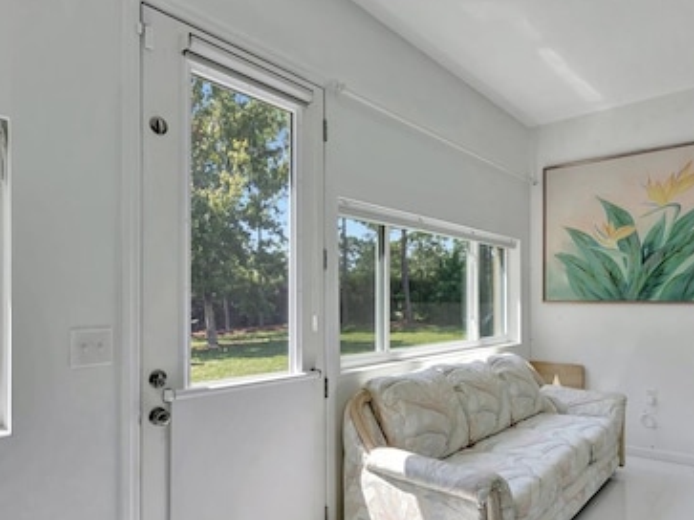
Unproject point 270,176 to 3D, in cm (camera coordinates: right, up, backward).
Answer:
(-35, 39, -238)

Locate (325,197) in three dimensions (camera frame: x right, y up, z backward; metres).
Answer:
(-0.09, 0.31, -2.55)

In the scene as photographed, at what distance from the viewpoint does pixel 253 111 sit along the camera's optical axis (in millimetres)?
2359

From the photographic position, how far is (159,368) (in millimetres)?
1883

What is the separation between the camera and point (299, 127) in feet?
8.21

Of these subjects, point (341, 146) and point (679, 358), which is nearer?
point (341, 146)

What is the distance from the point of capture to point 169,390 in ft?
6.16

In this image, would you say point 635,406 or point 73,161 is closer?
point 73,161

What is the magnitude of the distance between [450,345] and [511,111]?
2.18 m

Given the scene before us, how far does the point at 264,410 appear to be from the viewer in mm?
2176

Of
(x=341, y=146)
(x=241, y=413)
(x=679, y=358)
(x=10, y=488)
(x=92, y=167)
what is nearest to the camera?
(x=10, y=488)

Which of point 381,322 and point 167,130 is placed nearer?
point 167,130

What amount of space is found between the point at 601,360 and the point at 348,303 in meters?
2.63

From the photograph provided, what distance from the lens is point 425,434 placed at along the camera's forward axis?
243cm

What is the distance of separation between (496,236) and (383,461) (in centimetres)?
248

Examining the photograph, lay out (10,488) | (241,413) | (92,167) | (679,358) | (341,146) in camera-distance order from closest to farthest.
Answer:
1. (10,488)
2. (92,167)
3. (241,413)
4. (341,146)
5. (679,358)

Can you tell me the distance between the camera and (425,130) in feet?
10.6

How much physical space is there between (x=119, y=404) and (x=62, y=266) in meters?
0.52

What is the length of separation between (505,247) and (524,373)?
1.33 m

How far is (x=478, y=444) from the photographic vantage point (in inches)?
108

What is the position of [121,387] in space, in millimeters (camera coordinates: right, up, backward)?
(-810, -474, -1766)

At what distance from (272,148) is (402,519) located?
186cm

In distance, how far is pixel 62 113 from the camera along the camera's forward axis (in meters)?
1.72
